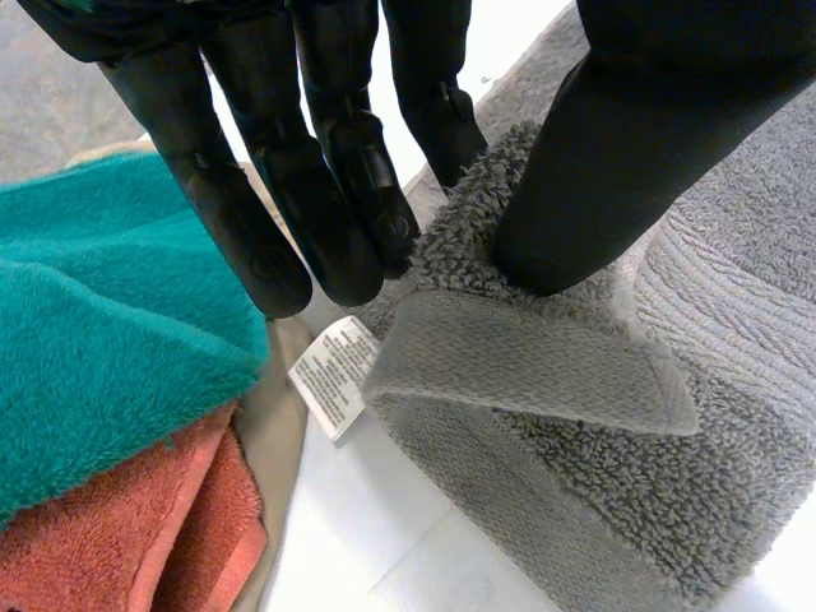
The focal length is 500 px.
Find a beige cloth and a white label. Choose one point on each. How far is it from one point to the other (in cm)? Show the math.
Beige cloth: at (274, 432), depth ≈ 21.9 cm
White label: at (335, 379), depth ≈ 22.5 cm
Difference across the image ≈ 3.5 cm
Depth difference = 22.5 − 21.9 = 0.6 cm
Total distance = √(difference across the image² + depth difference²) = √(3.5² + 0.6²) = 3.6 cm
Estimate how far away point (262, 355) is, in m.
0.219
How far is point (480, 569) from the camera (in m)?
0.172
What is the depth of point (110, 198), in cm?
28.5
